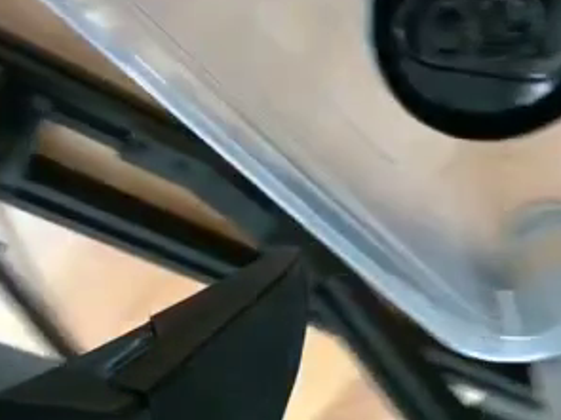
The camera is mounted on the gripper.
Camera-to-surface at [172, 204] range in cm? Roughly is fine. 34
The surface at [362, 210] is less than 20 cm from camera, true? No
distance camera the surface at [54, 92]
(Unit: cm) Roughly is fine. 29
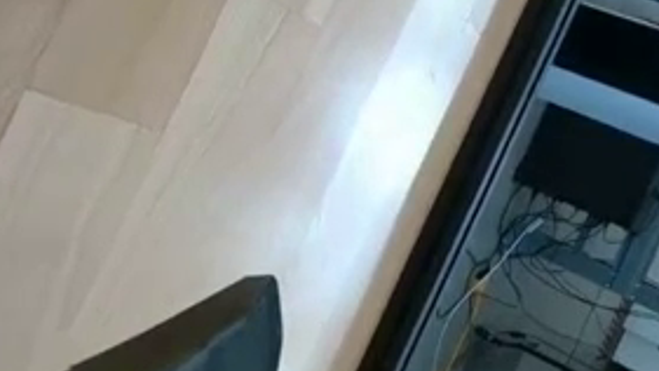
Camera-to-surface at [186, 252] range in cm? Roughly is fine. 27
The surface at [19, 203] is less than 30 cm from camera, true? Yes
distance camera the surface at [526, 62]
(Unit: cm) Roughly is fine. 41
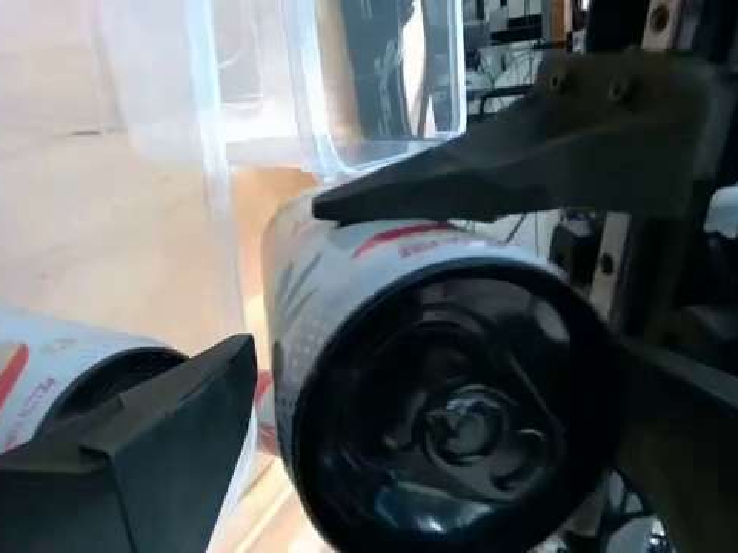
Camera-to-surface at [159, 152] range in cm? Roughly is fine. 31
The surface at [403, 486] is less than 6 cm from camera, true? No
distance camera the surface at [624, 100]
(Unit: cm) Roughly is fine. 11
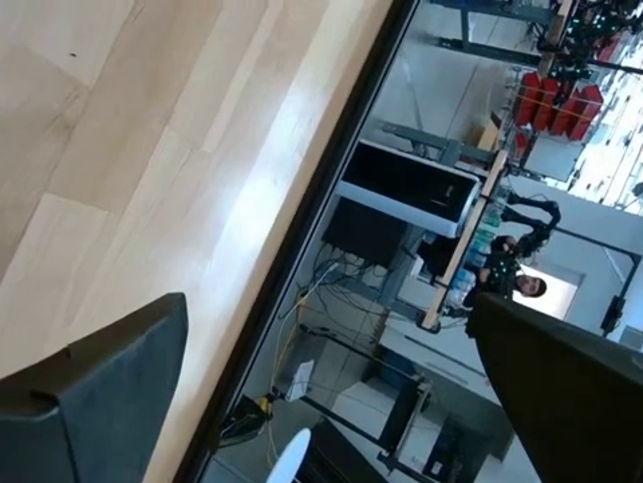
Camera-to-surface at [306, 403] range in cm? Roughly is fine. 363
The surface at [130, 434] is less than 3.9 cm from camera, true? No
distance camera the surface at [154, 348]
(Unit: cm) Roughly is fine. 8
